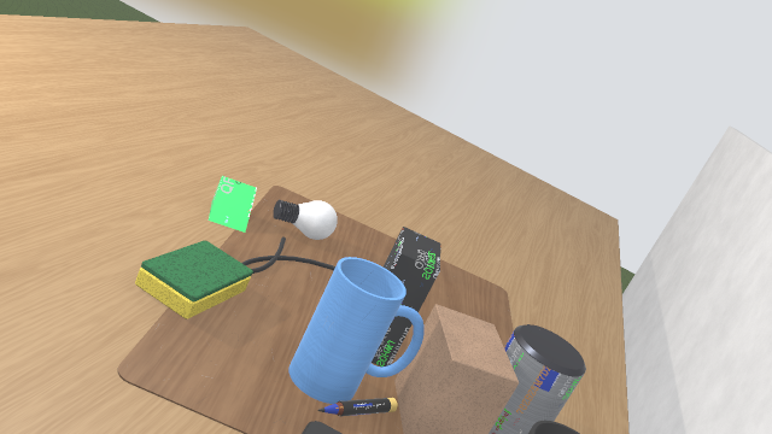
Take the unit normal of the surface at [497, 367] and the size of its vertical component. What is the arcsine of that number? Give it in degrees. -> 90 degrees
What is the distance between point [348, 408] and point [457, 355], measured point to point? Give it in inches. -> 4.2 inches
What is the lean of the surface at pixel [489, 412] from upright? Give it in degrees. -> 0 degrees
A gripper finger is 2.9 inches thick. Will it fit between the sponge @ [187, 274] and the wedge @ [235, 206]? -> yes
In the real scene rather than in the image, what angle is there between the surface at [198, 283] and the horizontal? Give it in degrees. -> 0 degrees
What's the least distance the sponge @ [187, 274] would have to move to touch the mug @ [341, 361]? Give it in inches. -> 3.7 inches
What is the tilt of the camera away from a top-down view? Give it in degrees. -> 71 degrees
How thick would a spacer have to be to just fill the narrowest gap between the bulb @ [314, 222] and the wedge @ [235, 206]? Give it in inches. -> 1.1 inches
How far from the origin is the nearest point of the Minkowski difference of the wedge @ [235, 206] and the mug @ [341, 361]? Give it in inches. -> 9.2 inches
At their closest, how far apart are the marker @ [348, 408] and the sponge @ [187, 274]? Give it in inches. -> 5.8 inches
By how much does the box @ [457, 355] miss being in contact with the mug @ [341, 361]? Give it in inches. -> 0.3 inches
